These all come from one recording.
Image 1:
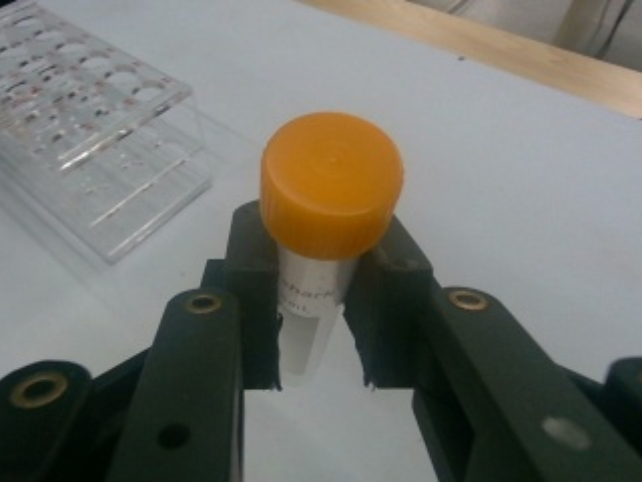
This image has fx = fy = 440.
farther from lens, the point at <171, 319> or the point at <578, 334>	point at <578, 334>
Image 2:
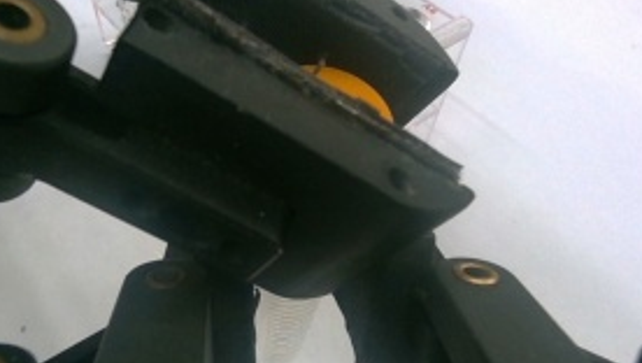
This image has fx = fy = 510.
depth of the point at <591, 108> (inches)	10.6
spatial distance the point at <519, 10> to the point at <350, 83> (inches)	11.3
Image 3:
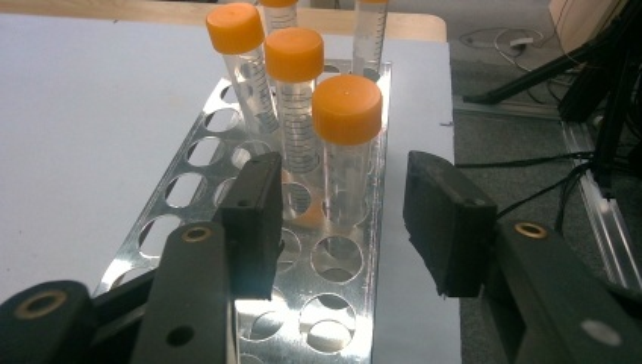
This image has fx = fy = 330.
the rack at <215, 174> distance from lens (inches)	6.0
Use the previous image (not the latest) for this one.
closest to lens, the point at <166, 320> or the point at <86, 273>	point at <166, 320>
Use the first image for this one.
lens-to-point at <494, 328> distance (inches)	2.7
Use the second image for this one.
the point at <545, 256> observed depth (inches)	8.4
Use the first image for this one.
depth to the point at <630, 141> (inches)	12.3
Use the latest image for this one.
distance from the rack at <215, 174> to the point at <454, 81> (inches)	59.0
